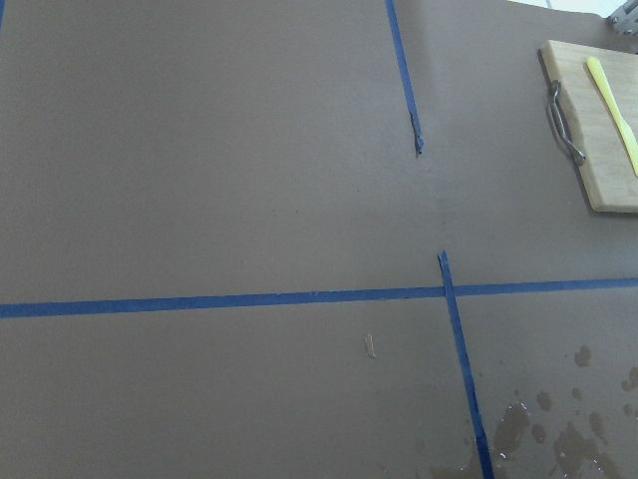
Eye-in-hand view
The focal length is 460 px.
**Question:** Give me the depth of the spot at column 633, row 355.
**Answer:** 482 mm

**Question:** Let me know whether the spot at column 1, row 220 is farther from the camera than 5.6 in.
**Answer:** Yes

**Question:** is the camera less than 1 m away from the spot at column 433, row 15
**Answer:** Yes

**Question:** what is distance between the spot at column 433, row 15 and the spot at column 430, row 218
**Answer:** 279 mm

